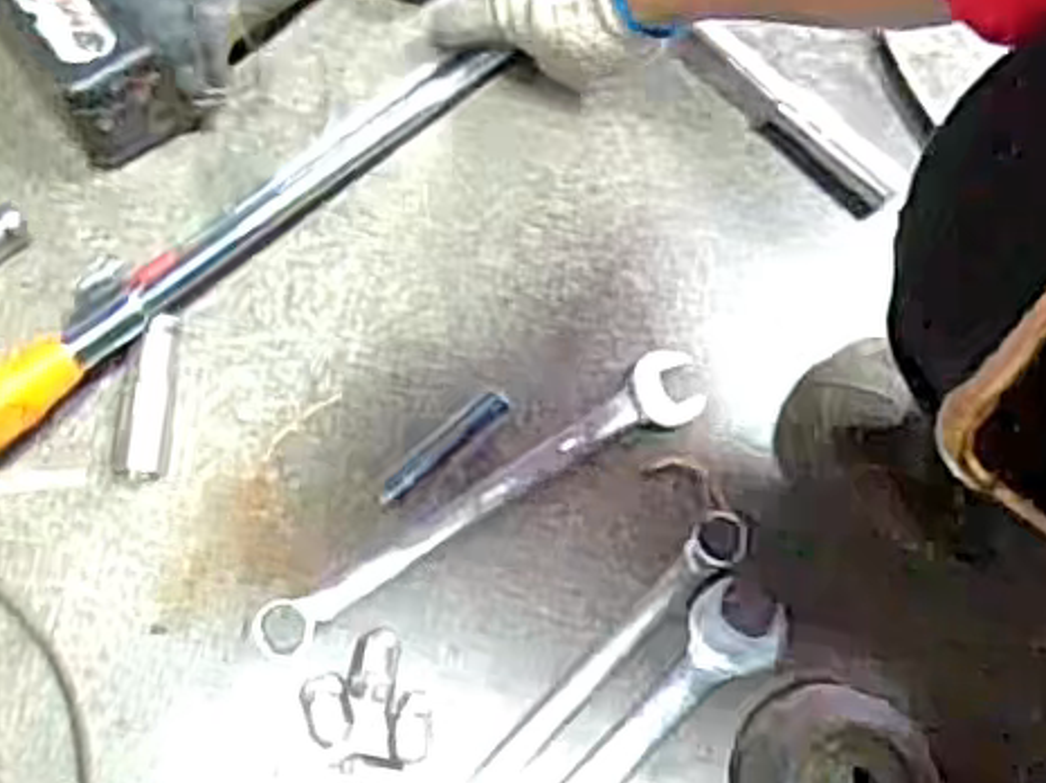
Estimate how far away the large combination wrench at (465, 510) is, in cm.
62.1
